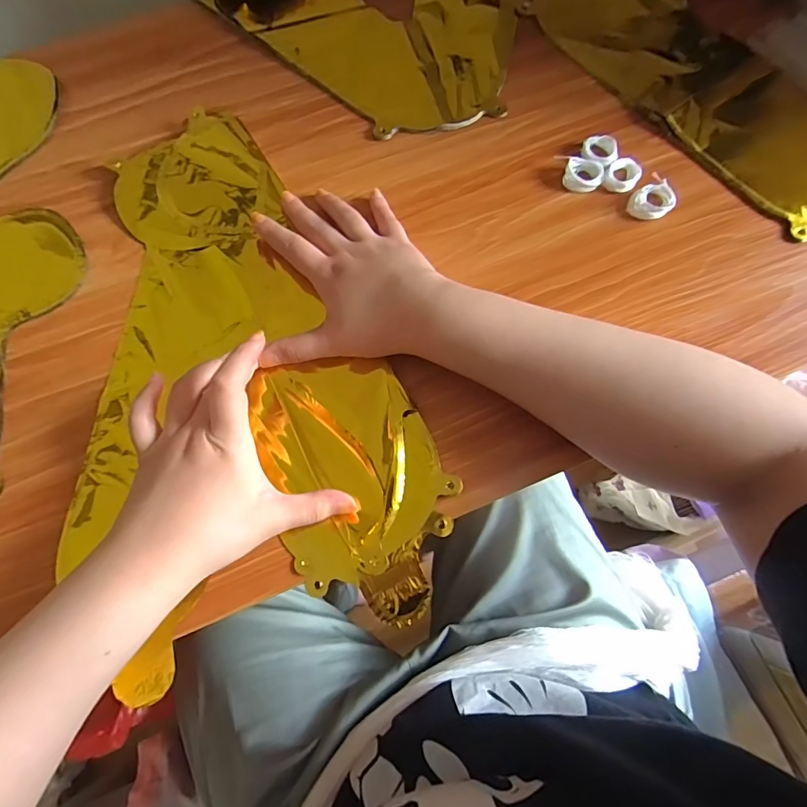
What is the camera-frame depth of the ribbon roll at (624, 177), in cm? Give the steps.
Opposite edges: (603, 175), (642, 175)
Real size across the view ≈ 3.2 cm
Apparent size = 642 - 603 = 39 px
Focal length ≈ 470 px
Depth = focal length × real size / apparent size = 470 × 3.2 / 39 = 38.6 cm
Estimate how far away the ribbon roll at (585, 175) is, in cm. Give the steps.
Opposite edges: (562, 174), (604, 174)
Real size across the view ≈ 3.4 cm
Apparent size = 604 - 562 = 42 px
Depth = focal length × real size / apparent size = 470 × 3.4 / 42 = 38.0 cm
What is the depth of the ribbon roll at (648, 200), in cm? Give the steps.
Opposite edges: (628, 200), (677, 200)
Real size across the view ≈ 4.0 cm
Apparent size = 677 - 628 = 49 px
Depth = focal length × real size / apparent size = 470 × 4.0 / 49 = 38.4 cm
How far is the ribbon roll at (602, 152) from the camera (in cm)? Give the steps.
Opposite edges: (581, 150), (618, 150)
Real size across the view ≈ 3.2 cm
Apparent size = 618 - 581 = 37 px
Depth = focal length × real size / apparent size = 470 × 3.2 / 37 = 40.6 cm
